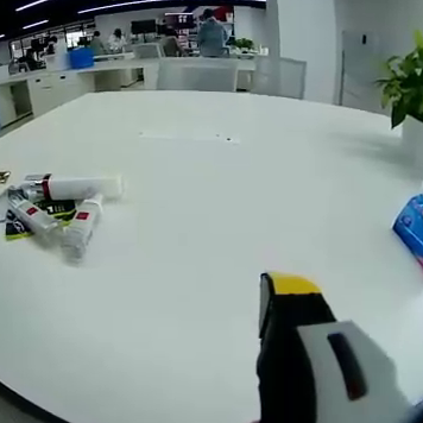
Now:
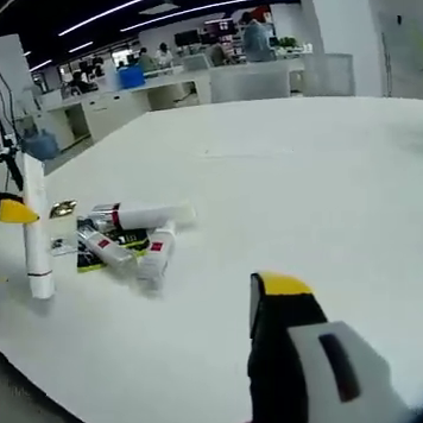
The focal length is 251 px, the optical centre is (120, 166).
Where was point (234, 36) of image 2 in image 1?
[191, 30]
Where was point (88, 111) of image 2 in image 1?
[33, 88]
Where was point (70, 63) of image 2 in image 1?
[22, 40]
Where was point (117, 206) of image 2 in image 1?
[47, 176]
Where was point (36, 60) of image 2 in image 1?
out of view
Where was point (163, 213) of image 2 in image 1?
[92, 185]
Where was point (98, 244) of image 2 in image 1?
[26, 211]
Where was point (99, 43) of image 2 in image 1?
[54, 22]
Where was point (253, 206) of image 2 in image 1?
[183, 186]
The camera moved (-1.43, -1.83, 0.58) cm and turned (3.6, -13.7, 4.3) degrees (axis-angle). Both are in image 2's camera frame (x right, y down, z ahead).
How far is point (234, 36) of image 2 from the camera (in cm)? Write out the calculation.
In image 1: (191, 30)
Lens distortion: too large to triangulate
Depth by eye ≈ 388.8 cm
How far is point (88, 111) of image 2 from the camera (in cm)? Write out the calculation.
In image 1: (33, 88)
Lens distortion: too large to triangulate
Depth by eye ≈ 312.5 cm
